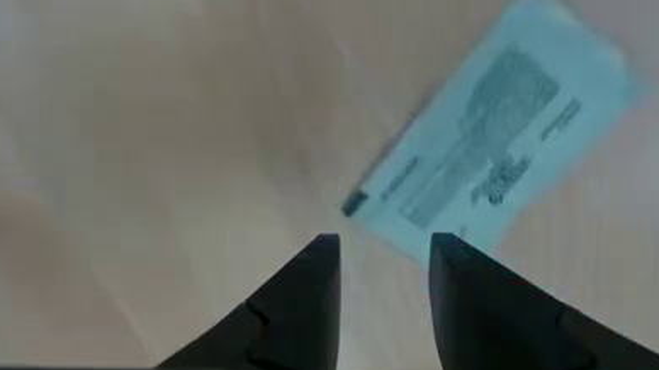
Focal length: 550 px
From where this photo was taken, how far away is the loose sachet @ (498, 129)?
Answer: 123 millimeters
